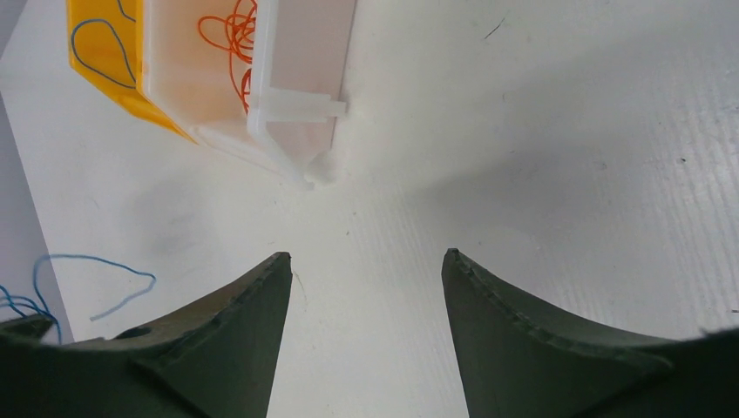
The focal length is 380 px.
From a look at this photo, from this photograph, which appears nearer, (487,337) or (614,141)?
(487,337)

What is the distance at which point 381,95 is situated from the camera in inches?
9.72

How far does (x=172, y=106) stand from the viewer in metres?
0.269

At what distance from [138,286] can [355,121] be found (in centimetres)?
40.5

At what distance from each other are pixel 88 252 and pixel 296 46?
552mm

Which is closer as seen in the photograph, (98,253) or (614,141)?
(614,141)

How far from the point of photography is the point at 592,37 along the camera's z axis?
17.9 centimetres

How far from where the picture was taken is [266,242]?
33.5cm

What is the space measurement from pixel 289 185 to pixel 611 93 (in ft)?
0.738

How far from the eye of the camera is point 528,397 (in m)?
0.070

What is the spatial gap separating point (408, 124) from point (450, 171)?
0.135ft

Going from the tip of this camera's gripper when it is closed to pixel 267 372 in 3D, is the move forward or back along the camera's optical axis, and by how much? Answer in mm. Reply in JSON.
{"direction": "back", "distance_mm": 36}

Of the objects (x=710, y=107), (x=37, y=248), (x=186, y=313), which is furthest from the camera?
(x=37, y=248)

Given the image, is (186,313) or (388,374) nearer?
(186,313)

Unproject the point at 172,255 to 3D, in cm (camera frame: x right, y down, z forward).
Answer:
(-22.7, 4.9, 42.9)

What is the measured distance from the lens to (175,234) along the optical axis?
0.417m

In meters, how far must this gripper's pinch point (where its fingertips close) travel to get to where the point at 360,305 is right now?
0.147

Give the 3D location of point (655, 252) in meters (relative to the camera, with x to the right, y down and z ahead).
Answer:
(0.137, 0.019, 0.179)

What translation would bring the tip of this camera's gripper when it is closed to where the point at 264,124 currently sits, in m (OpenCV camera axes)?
(-0.056, -0.066, 0.056)

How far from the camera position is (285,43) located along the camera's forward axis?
0.199 meters

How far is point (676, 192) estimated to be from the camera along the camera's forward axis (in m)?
0.171

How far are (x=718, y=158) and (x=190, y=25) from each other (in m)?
0.310

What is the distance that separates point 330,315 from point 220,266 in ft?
0.475

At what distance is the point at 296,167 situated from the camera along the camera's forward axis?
0.246 m

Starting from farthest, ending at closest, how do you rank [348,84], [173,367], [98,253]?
[98,253]
[348,84]
[173,367]

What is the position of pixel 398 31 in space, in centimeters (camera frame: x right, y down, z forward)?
(1.8, -11.2, 23.3)

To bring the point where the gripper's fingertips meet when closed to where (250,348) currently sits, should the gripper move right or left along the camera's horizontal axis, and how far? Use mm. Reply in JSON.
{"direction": "left", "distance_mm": 30}
